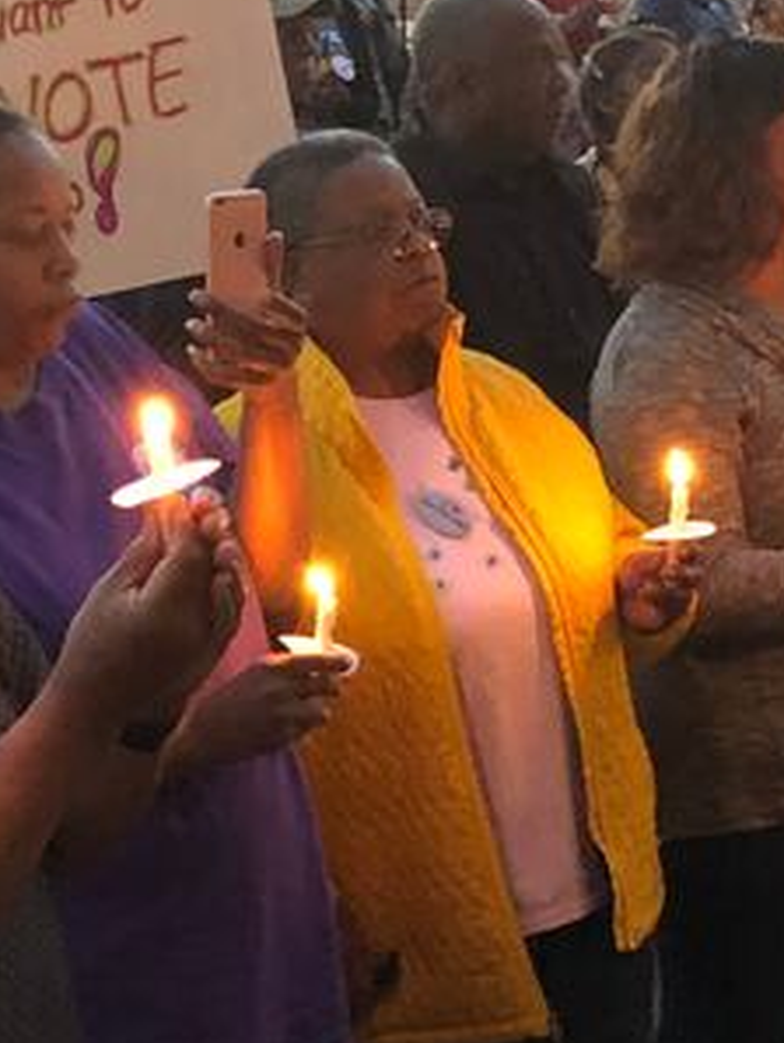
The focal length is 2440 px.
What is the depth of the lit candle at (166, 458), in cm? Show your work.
Opposite edges: (157, 392), (157, 505)
True size ~ 11.2 cm
Size in the image = 505 - 392 = 113 px
Depth = focal length * true size / size in the image = 2440 * 11.2 / 113 = 241.8 cm
